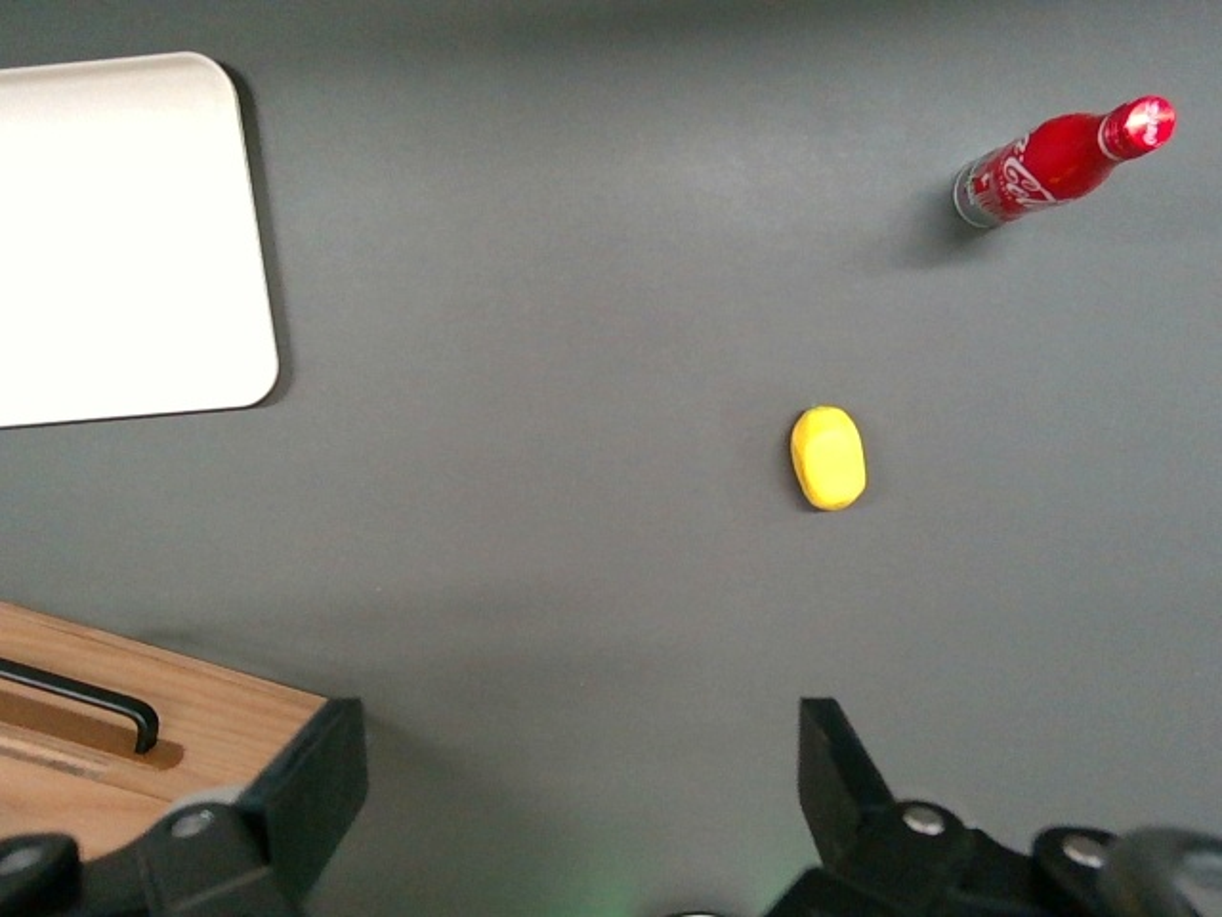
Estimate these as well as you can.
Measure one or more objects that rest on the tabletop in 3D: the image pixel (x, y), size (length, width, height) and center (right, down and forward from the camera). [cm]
1. red bottle: [1066, 157], [4.5, 4.2, 18.4], [26.7, -18.1, 46.3] cm
2. yellow oval object: [827, 455], [7.8, 5.2, 3.8], [16.6, -0.1, 56.9] cm

